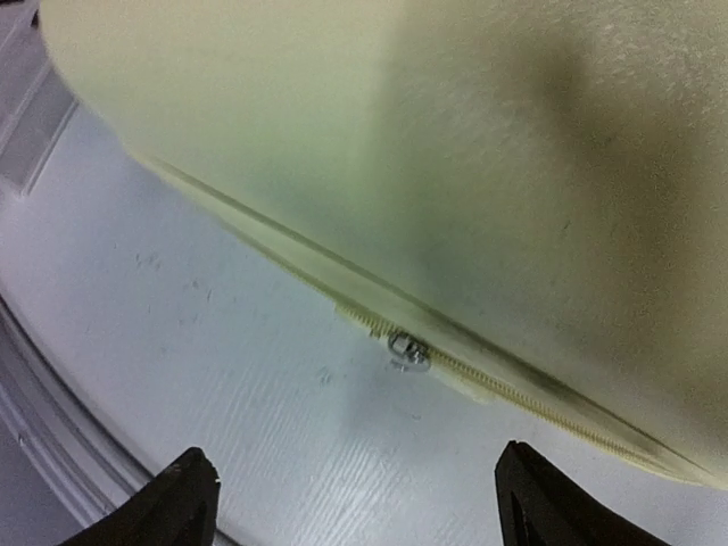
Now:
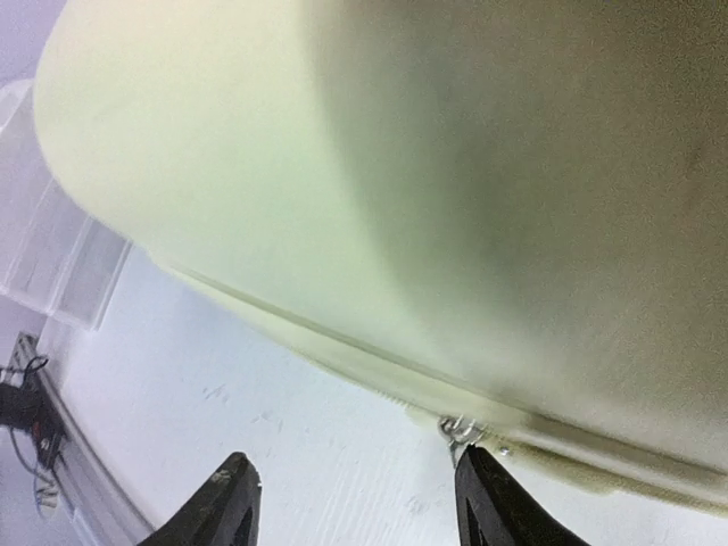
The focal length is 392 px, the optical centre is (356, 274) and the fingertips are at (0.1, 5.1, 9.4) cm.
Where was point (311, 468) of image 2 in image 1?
[234, 335]
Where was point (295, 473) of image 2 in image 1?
[218, 339]
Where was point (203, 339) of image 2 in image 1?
[141, 208]
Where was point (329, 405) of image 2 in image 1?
[257, 278]
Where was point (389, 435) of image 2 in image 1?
[308, 310]
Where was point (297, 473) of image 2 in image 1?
[220, 339]
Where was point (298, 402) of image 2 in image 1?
[228, 273]
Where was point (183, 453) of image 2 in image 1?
[111, 319]
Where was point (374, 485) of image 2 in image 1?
[291, 354]
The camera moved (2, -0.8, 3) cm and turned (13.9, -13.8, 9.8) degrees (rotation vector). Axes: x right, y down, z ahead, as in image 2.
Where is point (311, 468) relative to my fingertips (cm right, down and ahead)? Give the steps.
Same point in image 1: (234, 335)
Lens distortion: noticeable, but triangulation still works here
Corrected for the turn = (234, 335) rotated by (-13.9, 13.8, -9.8) degrees = (348, 446)
Disparity in x = 348 - 311 = 37 px
Pixels from centre = 348 - 356 = -8 px
Depth = (focal length · move right - pixels from centre · move ahead) / disparity = (392 · 2 - (-8) · 3) / 37 = (784 - (-24)) / 37 = 808 / 37 = 21.8 cm
Right of the camera ≈ -2.7 cm
Down from the camera ≈ 11.8 cm
From the fingertips = (right, down, depth) - fingertips = (-2.7, 11.8, 21.8) - (0.1, 5.1, 9.4) = (-2.8, 6.7, 12.4) cm
Between the fingers? no
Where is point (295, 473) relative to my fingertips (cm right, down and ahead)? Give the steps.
Same point in image 1: (218, 339)
Lens distortion: noticeable, but triangulation still works here
Corrected for the turn = (218, 339) rotated by (-13.9, 13.8, -9.8) degrees = (333, 452)
Disparity in x = 333 - 295 = 38 px
Pixels from centre = 333 - 356 = -23 px
Depth = (focal length · move right - pixels from centre · move ahead) / disparity = (392 · 2 - (-23) · 3) / 38 = (784 - (-69)) / 38 = 853 / 38 = 22.4 cm
Right of the camera ≈ -3.8 cm
Down from the camera ≈ 12.6 cm
From the fingertips = (right, down, depth) - fingertips = (-3.8, 12.6, 22.4) - (0.1, 5.1, 9.4) = (-3.9, 7.5, 13.0) cm
Between the fingers? no
